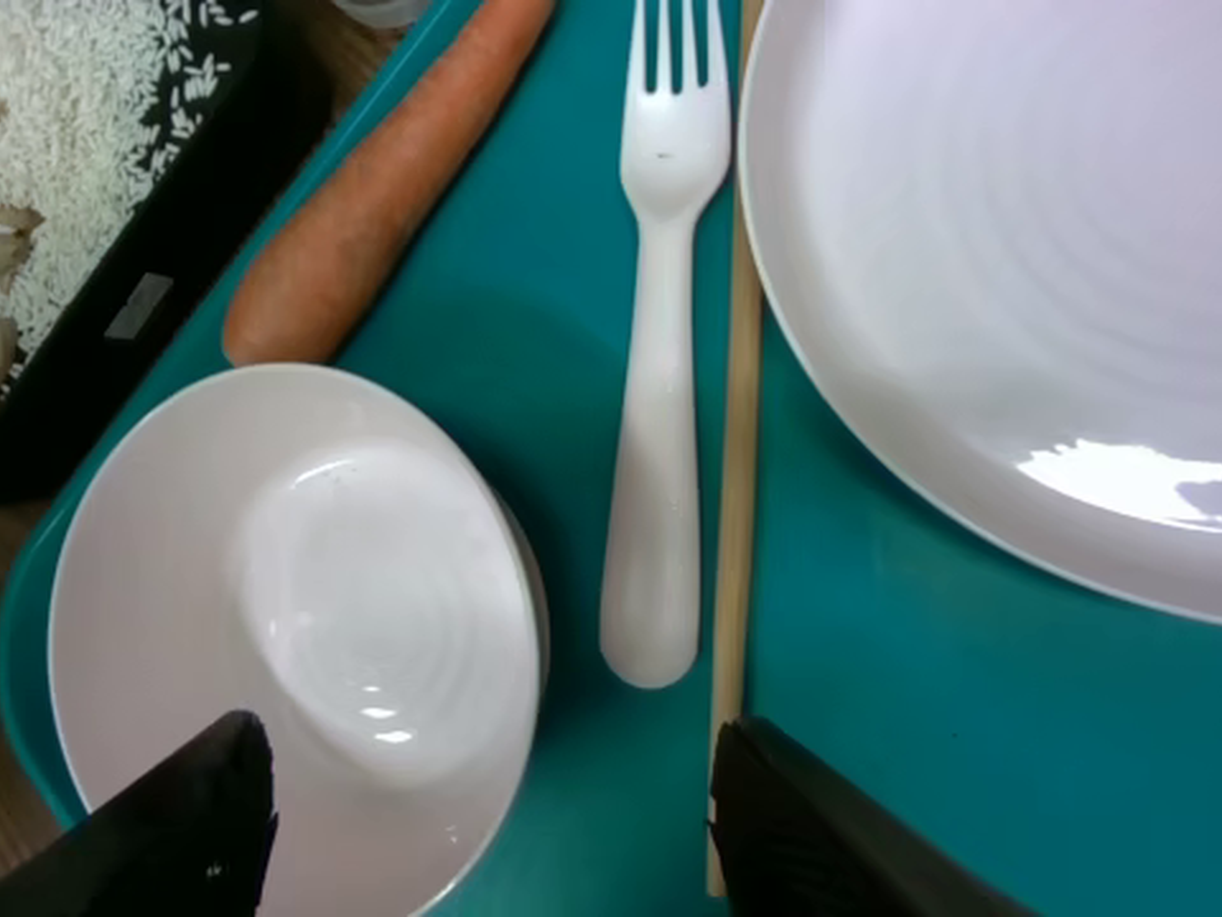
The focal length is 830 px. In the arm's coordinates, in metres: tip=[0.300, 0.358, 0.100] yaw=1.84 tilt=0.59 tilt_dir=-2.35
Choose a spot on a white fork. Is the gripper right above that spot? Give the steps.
White fork: pixel (678, 123)
Where the gripper would land: (627, 645)
Offset right in the image ~ 0.013 m
Offset up in the image ~ 0.119 m
Image right, in the arm's axes = (cos(yaw), sin(yaw)) = (cos(1.84), sin(1.84)) = (-0.266, 0.964)
Image up, in the arm's axes = (-sin(yaw), cos(yaw)) = (-0.964, -0.266)
Move = offset right * image right + offset up * image up = 0.013 * (-0.266, 0.964) + 0.119 * (-0.964, -0.266) = (-0.118, -0.019) m
Goal = tip + move = (0.300, 0.358) + (-0.118, -0.019) = (0.182, 0.339) m
Distance to move = sqrt((-0.118)**2 + (-0.019)**2) = 0.120 m
Lined up (within 0.02 m)? 0.120 >= 0.02, so no
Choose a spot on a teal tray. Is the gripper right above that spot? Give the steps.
Teal tray: pixel (1073, 729)
Where the gripper would land: (627, 645)
Offset right in the image ~ 0.087 m
Offset up in the image ~ -0.013 m
Image right, in the arm's axes = (cos(yaw), sin(yaw)) = (cos(1.84), sin(1.84)) = (-0.266, 0.964)
Image up, in the arm's axes = (-sin(yaw), cos(yaw)) = (-0.964, -0.266)
Move = offset right * image right + offset up * image up = 0.087 * (-0.266, 0.964) + (-0.013) * (-0.964, -0.266) = (-0.011, 0.087) m
Goal = tip + move = (0.300, 0.358) + (-0.011, 0.087) = (0.289, 0.445) m
Distance to move = sqrt((-0.011)**2 + 0.087**2) = 0.088 m
Lined up (within 0.02 m)? 0.088 >= 0.02, so no
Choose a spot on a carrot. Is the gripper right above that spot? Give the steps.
Carrot: pixel (327, 263)
Where the gripper would land: (627, 645)
Offset right in the image ~ -0.071 m
Offset up in the image ~ 0.090 m
Image right, in the arm's axes = (cos(yaw), sin(yaw)) = (cos(1.84), sin(1.84)) = (-0.266, 0.964)
Image up, in the arm's axes = (-sin(yaw), cos(yaw)) = (-0.964, -0.266)
Move = offset right * image right + offset up * image up = -0.071 * (-0.266, 0.964) + 0.090 * (-0.964, -0.266) = (-0.068, -0.092) m
Goal = tip + move = (0.300, 0.358) + (-0.068, -0.092) = (0.232, 0.266) m
Distance to move = sqrt((-0.068)**2 + (-0.092)**2) = 0.114 m
Lined up (within 0.02 m)? 0.114 >= 0.02, so no
